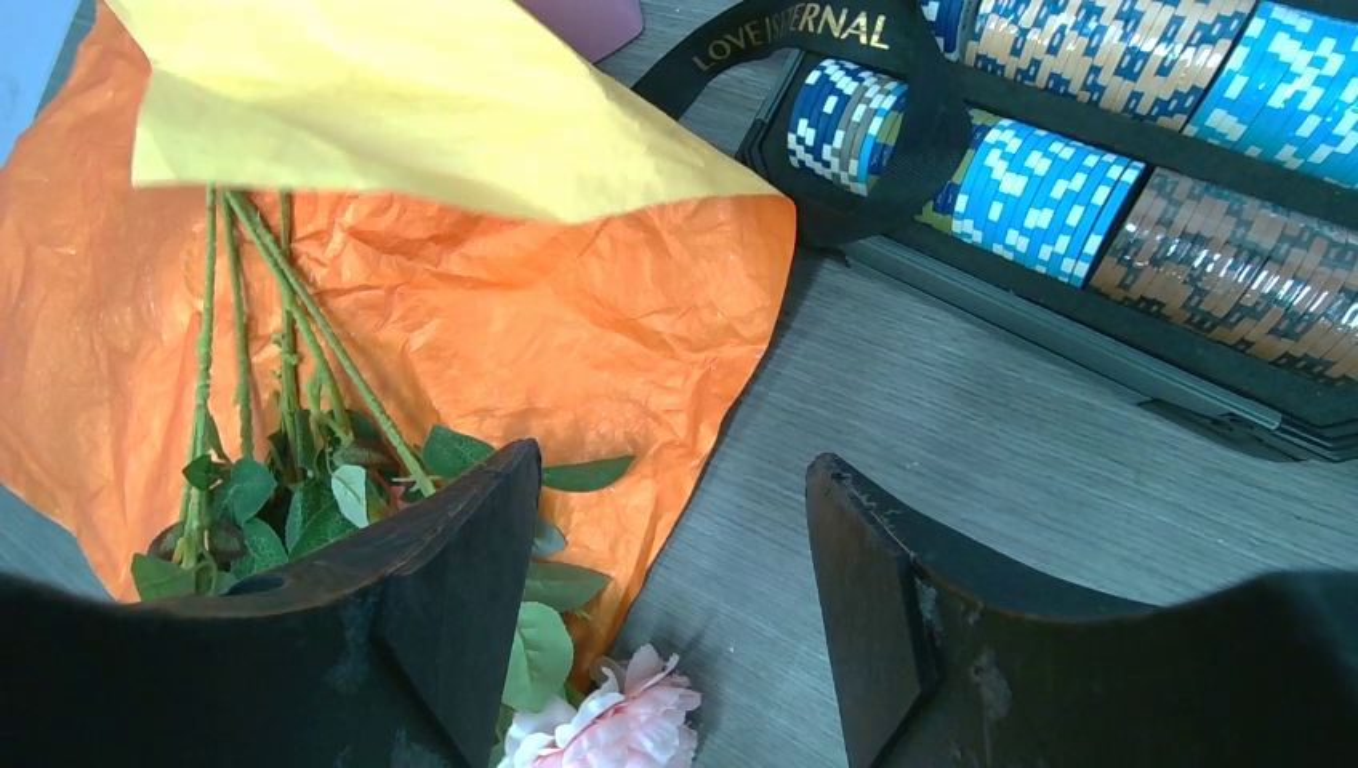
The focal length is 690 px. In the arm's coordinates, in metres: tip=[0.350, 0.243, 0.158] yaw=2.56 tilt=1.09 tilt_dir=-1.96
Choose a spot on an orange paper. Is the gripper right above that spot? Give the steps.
Orange paper: at (567, 335)
Spot straight below the gripper: (793, 486)
Offset right in the picture: about -0.100 m
Offset up in the picture: about 0.068 m
Picture right, in the arm's axes = (cos(yaw), sin(yaw)) = (cos(2.56), sin(2.56)) = (-0.836, 0.549)
Picture up, in the arm's axes = (-sin(yaw), cos(yaw)) = (-0.549, -0.836)
Move = offset right * picture right + offset up * picture up = -0.100 * (-0.836, 0.549) + 0.068 * (-0.549, -0.836) = (0.046, -0.112) m
Goal = tip + move = (0.350, 0.243) + (0.046, -0.112) = (0.396, 0.131) m
Length of the move = sqrt(0.046^2 + (-0.112)^2) = 0.121 m
Lined up (within 0.02 m)? 0.121 >= 0.02, so no
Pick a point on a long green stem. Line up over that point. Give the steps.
Long green stem: at (266, 244)
Spot straight below the gripper: (793, 486)
Offset right in the picture: about -0.288 m
Offset up in the picture: about 0.135 m
Picture right, in the arm's axes = (cos(yaw), sin(yaw)) = (cos(2.56), sin(2.56)) = (-0.836, 0.549)
Picture up, in the arm's axes = (-sin(yaw), cos(yaw)) = (-0.549, -0.836)
Move = offset right * picture right + offset up * picture up = -0.288 * (-0.836, 0.549) + 0.135 * (-0.549, -0.836) = (0.167, -0.271) m
Goal = tip + move = (0.350, 0.243) + (0.167, -0.271) = (0.517, -0.028) m
Length of the move = sqrt(0.167^2 + (-0.271)^2) = 0.318 m
Lined up already (within 0.02 m)? 0.318 >= 0.02, so no
